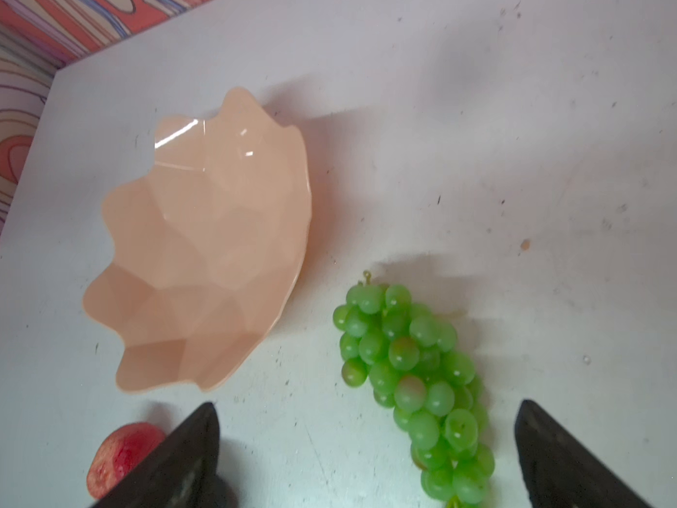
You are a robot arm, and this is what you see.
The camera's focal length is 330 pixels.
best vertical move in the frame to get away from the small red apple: up
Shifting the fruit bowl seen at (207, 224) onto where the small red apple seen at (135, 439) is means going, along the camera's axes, 3.1 cm left, 17.9 cm down and 6.8 cm back.
